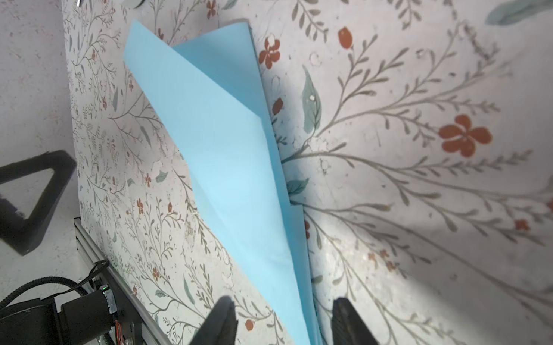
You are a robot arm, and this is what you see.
Find the distance between the surface at (51, 268) and the camera.
1: 35 in
2: 24 in
2
How far would I have to move to get from the surface at (62, 52) to the surface at (254, 28) in a straight line?
1: 116 in
2: 25 in
3: 53 in
2
How much distance separates the camera from the surface at (496, 134)?
1: 7 in
2: 3 in
2
Out of the surface at (339, 19) and the surface at (62, 52), which is closer in?
1: the surface at (62, 52)
2: the surface at (339, 19)
2
How far into the scene is the surface at (382, 255), counting from the camera?
1: 19 in
2: 9 in
3: 4 in
3
what depth is the surface at (22, 226) at
1: 3 in
2: 8 in
3: 5 in
4: 2 in
2
Let me know the depth of the surface at (254, 28).
1: 4 in
2: 6 in
3: 12 in
4: 8 in
2
Distance from the surface at (339, 19) to the surface at (22, 226)?
1: 19 in
2: 10 in
2
